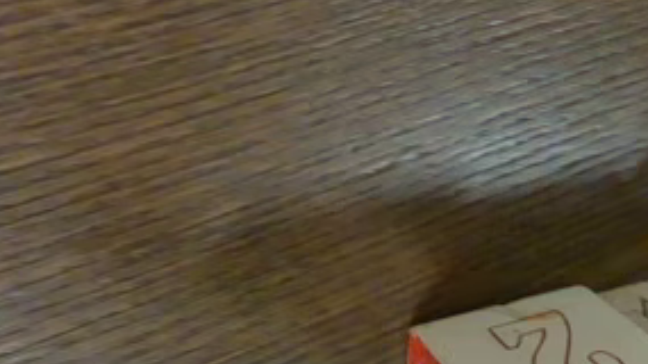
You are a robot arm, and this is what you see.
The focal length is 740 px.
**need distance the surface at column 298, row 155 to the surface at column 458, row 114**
22mm

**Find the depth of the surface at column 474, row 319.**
106mm

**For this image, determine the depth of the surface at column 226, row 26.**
87mm

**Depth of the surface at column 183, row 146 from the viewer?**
90mm

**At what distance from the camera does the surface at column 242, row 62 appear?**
89mm

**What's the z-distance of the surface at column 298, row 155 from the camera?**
94mm

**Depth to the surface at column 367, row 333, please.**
106mm

